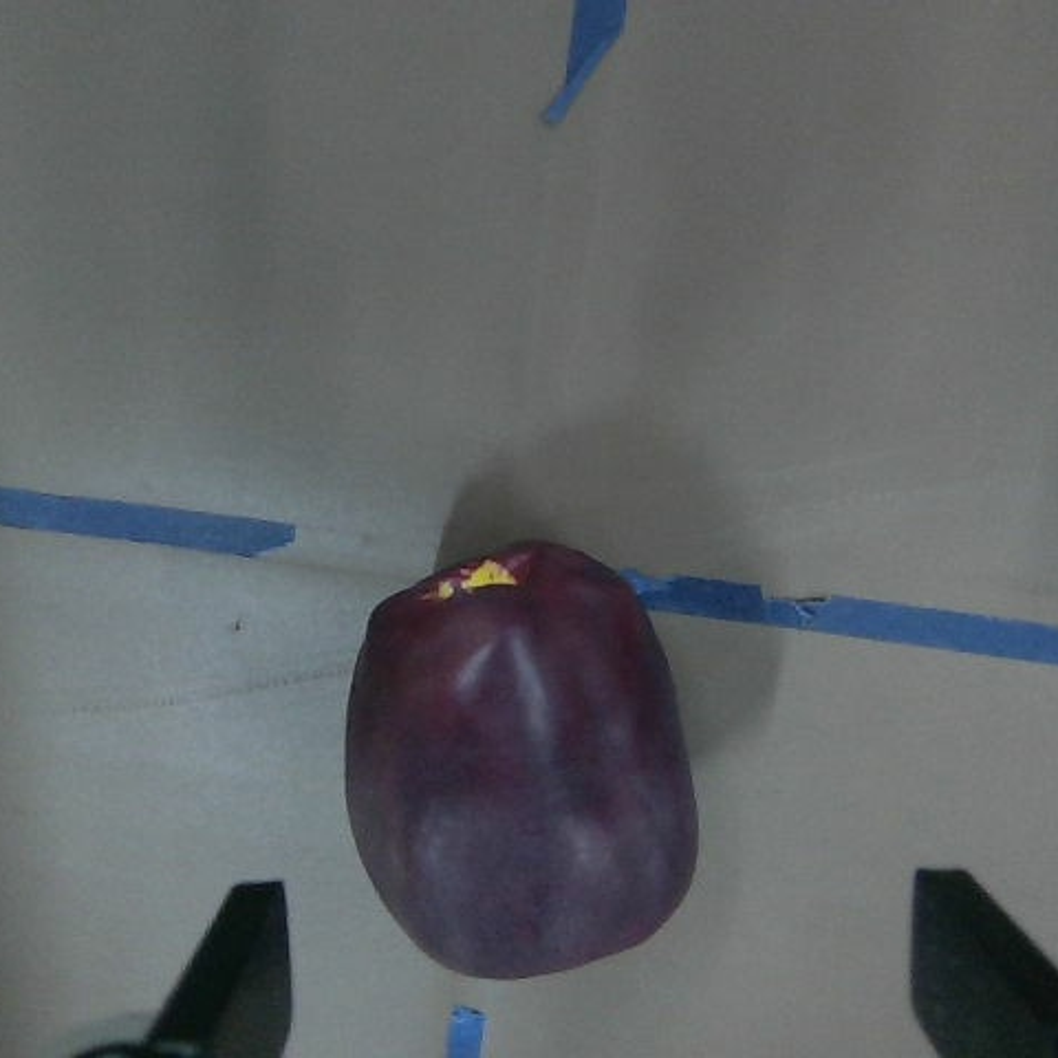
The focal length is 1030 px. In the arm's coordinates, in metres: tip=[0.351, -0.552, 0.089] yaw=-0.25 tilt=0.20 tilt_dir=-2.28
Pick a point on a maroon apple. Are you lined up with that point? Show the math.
Maroon apple: at (521, 794)
Where the gripper would land: (597, 781)
Offset right in the image ~ -0.014 m
Offset up in the image ~ -0.002 m
Image right, in the arm's axes = (cos(yaw), sin(yaw)) = (cos(-0.25), sin(-0.25)) = (0.969, -0.247)
Image up, in the arm's axes = (-sin(yaw), cos(yaw)) = (0.247, 0.969)
Move = offset right * image right + offset up * image up = -0.014 * (0.969, -0.247) + (-0.002) * (0.247, 0.969) = (-0.014, 0.002) m
Goal = tip + move = (0.351, -0.552) + (-0.014, 0.002) = (0.337, -0.550) m
Length of the move = sqrt((-0.014)**2 + 0.002**2) = 0.014 m
Lined up (within 0.02 m)? 0.014 < 0.02, so yes
